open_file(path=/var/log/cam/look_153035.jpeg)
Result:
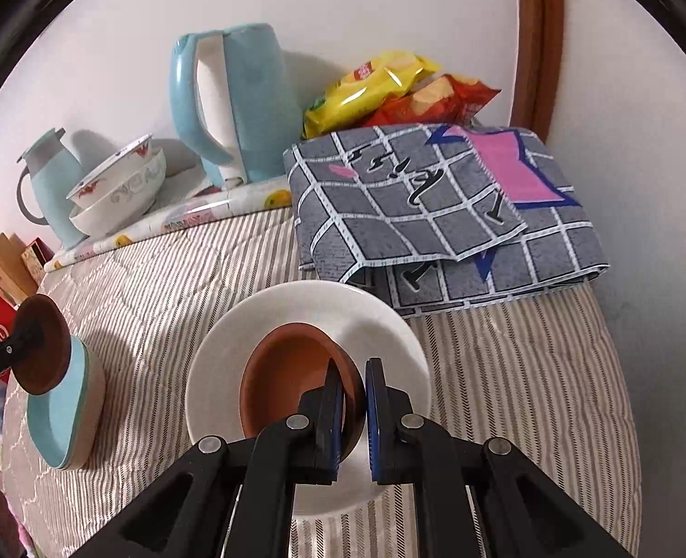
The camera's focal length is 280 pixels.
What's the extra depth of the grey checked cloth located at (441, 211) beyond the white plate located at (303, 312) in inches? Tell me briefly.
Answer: 2.1 inches behind.
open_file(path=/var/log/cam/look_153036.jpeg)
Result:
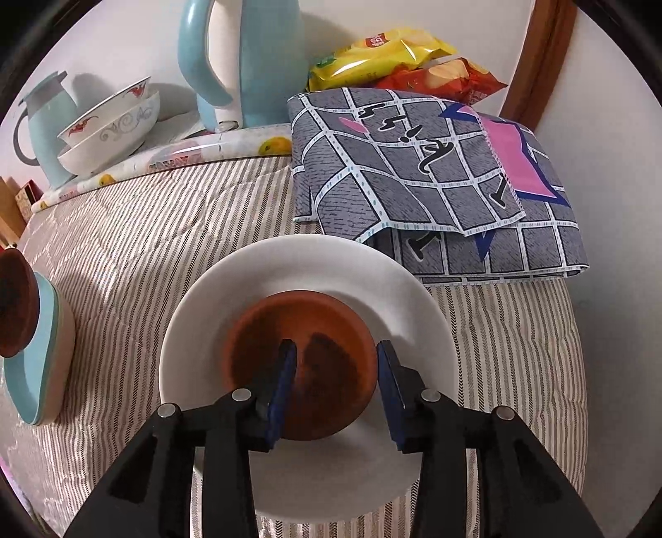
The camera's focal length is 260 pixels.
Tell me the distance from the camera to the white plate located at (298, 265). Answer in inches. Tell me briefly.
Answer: 4.7 inches.
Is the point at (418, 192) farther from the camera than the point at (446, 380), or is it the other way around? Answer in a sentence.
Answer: The point at (418, 192) is the farther one.
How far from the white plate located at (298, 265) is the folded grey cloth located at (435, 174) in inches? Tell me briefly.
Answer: 5.2 inches
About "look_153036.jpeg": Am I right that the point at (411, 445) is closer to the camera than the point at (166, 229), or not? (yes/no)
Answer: Yes.
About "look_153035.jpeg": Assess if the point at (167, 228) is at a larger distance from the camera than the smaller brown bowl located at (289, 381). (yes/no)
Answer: Yes.
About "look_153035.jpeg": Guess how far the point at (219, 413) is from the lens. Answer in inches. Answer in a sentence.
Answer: It's roughly 5.0 inches from the lens.
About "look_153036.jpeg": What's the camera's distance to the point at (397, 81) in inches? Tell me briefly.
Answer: Approximately 8.3 inches.
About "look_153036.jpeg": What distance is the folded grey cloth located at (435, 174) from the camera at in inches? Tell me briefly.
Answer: Roughly 6.8 inches.
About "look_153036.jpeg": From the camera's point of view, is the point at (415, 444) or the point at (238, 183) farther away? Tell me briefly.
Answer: The point at (238, 183), by depth.
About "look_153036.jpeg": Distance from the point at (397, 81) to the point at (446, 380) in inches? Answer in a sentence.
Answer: That's roughly 11.3 inches.
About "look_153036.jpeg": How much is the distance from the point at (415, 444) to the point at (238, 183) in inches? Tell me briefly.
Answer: About 9.4 inches.
